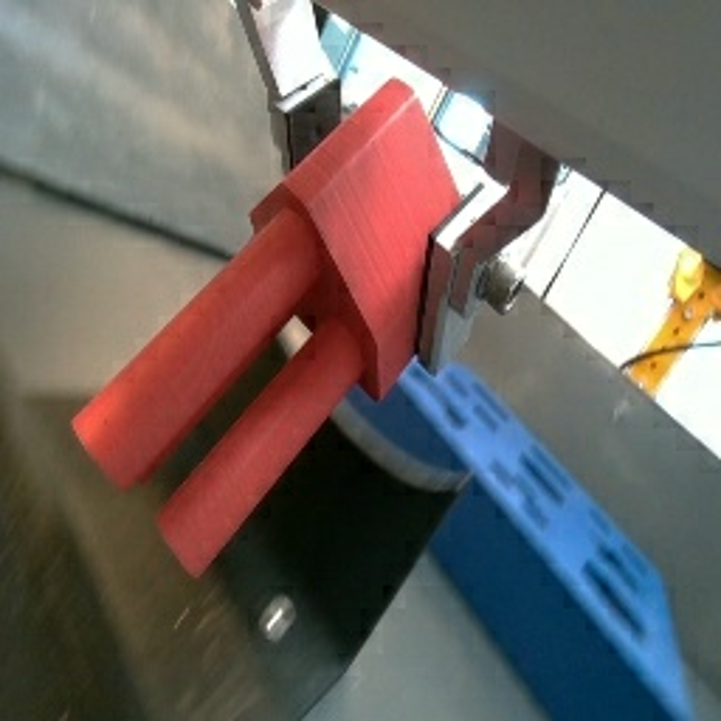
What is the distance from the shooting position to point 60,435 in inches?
5.88

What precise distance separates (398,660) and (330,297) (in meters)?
0.135

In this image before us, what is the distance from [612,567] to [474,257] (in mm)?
277

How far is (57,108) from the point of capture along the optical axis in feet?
0.905

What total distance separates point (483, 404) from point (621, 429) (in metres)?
0.209

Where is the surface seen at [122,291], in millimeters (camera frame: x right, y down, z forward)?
(-132, -30, 251)

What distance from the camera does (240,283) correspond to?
10.3cm

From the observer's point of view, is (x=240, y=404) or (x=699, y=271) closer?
(x=240, y=404)

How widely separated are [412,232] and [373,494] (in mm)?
75

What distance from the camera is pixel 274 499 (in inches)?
7.01

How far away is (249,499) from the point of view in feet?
0.356

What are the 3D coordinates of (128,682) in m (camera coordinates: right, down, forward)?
(-0.058, 0.062, 0.112)

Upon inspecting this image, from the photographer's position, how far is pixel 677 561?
0.456m

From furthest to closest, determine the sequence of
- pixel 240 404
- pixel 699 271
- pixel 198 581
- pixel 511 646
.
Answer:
pixel 699 271, pixel 511 646, pixel 240 404, pixel 198 581

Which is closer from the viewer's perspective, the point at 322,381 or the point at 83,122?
the point at 322,381

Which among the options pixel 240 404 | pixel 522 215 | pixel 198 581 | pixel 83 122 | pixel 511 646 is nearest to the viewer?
pixel 522 215

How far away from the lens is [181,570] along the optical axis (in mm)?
144

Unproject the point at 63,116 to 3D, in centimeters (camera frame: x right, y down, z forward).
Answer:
(-18.5, -11.7, 27.8)

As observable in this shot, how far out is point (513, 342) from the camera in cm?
55.6

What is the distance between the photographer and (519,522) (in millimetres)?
243

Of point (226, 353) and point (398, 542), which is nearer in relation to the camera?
point (226, 353)

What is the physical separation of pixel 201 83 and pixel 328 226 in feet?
1.129

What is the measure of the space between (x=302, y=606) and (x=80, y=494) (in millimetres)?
82
